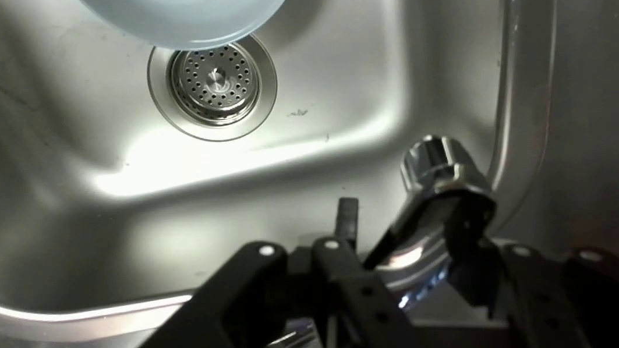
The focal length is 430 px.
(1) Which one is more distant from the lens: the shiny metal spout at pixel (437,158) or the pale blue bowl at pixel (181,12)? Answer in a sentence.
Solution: The farther one is the pale blue bowl.
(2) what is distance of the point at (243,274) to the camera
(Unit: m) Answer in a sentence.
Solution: Its depth is about 0.109 m.
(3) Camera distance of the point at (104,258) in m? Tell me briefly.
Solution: Looks like 0.385 m.
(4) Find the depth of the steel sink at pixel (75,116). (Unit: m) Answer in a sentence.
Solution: The depth is 0.427 m.
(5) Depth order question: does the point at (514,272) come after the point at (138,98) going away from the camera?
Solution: No.
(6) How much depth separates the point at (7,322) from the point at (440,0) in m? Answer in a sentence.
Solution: I'd say 0.067 m.
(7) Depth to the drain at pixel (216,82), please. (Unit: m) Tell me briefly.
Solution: Estimated at 0.425 m.
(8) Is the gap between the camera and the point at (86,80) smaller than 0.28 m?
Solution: No.
